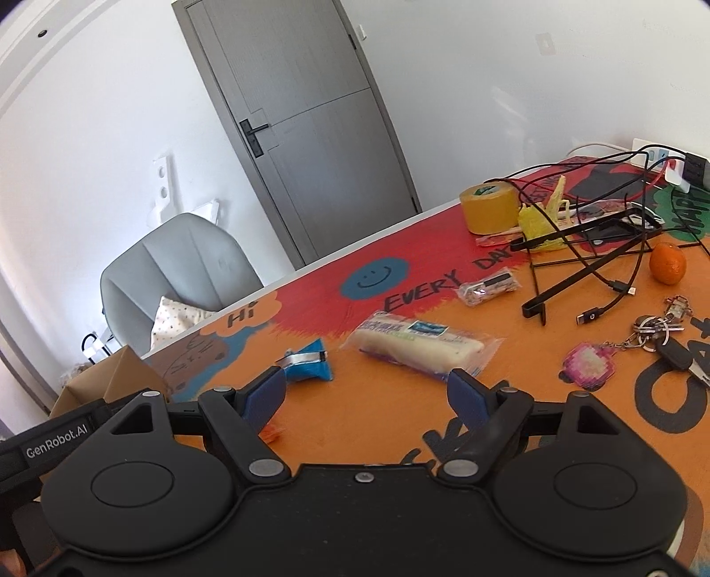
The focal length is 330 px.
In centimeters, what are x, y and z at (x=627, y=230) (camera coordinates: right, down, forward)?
(31.5, -7.5, 30.0)

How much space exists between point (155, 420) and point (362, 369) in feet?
0.81

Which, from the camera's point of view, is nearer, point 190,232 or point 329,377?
point 329,377

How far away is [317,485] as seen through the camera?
0.05 meters

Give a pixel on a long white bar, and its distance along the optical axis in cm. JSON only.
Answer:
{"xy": [422, 349], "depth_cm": 25.6}

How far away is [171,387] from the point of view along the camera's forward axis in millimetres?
400

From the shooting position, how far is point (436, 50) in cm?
90.9

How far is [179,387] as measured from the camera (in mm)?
392

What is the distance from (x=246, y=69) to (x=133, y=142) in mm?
772

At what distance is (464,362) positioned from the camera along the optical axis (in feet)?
0.77

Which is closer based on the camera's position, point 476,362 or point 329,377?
point 476,362

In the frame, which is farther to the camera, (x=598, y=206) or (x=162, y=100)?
(x=162, y=100)

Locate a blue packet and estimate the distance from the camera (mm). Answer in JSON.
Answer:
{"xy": [306, 360], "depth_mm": 310}

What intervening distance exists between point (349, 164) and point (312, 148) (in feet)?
0.78

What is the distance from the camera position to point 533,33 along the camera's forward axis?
1.648 feet

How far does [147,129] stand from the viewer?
1409 mm

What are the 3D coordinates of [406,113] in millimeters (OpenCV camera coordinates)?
(207, -902, 1484)

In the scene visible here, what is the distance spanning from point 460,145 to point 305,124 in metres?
0.93

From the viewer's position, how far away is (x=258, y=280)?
0.96m
